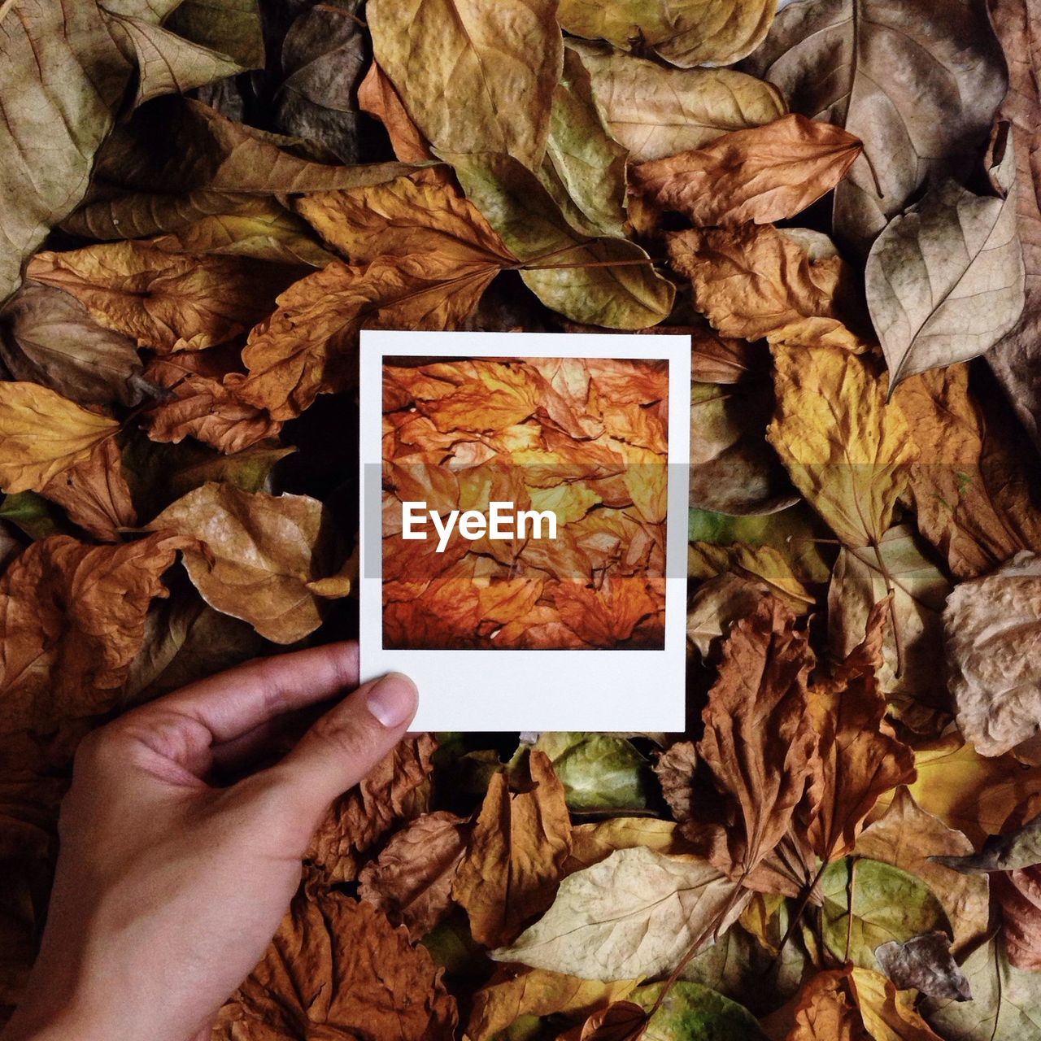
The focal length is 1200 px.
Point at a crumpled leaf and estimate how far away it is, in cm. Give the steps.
Position in the image: (197, 171)
Opposite edges: (91, 183), (406, 167)
Apparent size = √((406 - 91)² + (183 - 167)²) = 315 px
Actual size ≈ 8.5 cm
Distance = focal length · actual size / apparent size = 1200 · 8.5 / 315 = 32.4 cm
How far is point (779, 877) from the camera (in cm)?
33.9
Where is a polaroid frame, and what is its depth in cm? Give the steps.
Position in the image: (533, 670)
Opposite edges: (495, 333), (555, 729)
Apparent size = √((555 - 495)² + (729 - 333)²) = 401 px
Actual size ≈ 11.1 cm
Distance = focal length · actual size / apparent size = 1200 · 11.1 / 401 = 33.2 cm
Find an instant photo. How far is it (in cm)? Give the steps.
Position in the image: (526, 524)
Opposite edges: (504, 334), (550, 728)
Apparent size = √((550 - 504)² + (728 - 334)²) = 397 px
Actual size ≈ 11.0 cm
Distance = focal length · actual size / apparent size = 1200 · 11.0 / 397 = 33.2 cm
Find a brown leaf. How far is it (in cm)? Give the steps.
Position in the image: (755, 742)
Opposite edges: (735, 877), (777, 599)
Apparent size = √((777 - 735)² + (877 - 599)²) = 281 px
Actual size ≈ 7.8 cm
Distance = focal length · actual size / apparent size = 1200 · 7.8 / 281 = 33.3 cm
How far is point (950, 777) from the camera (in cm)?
34.3
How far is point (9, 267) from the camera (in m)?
0.322
